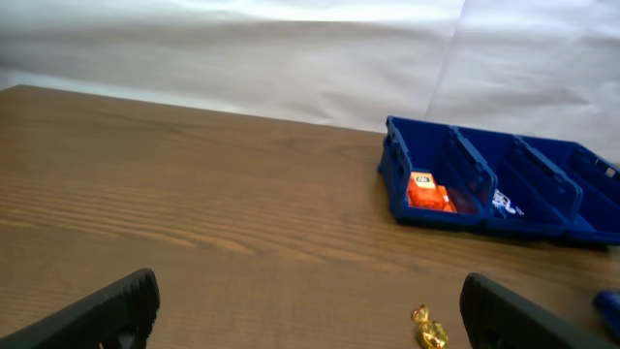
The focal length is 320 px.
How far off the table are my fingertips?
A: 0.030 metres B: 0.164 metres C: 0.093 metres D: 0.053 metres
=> B
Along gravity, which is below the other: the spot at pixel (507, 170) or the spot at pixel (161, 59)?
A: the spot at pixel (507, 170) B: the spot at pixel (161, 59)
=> A
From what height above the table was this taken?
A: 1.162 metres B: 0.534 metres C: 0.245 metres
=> C
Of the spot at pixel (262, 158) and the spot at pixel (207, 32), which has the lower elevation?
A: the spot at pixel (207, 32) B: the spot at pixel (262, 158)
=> B
